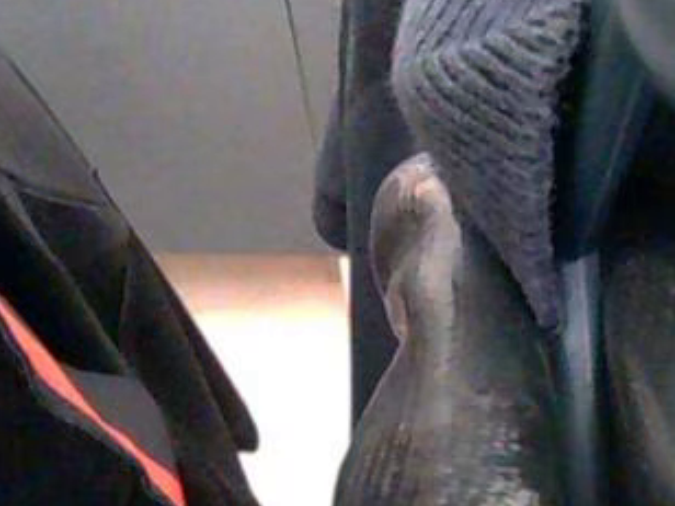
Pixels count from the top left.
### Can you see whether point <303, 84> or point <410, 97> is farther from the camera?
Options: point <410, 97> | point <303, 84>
point <303, 84>

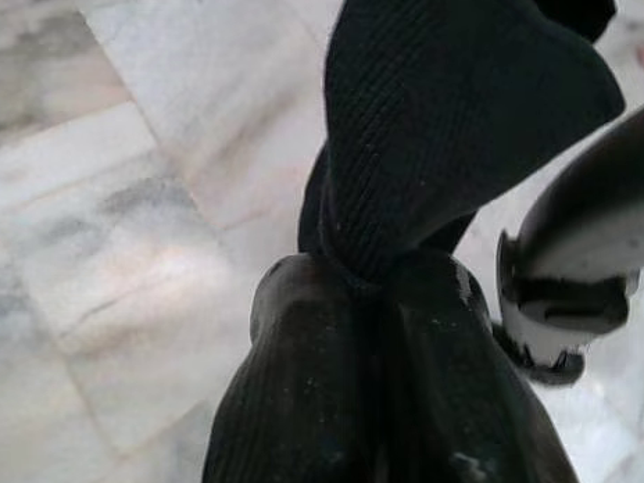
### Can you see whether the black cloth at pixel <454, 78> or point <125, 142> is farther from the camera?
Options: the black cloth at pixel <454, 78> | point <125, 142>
point <125, 142>

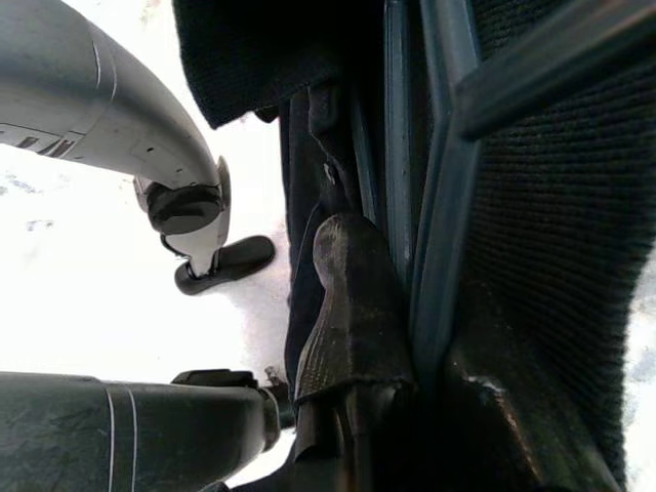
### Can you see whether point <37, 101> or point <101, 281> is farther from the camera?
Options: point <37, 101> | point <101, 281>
point <101, 281>

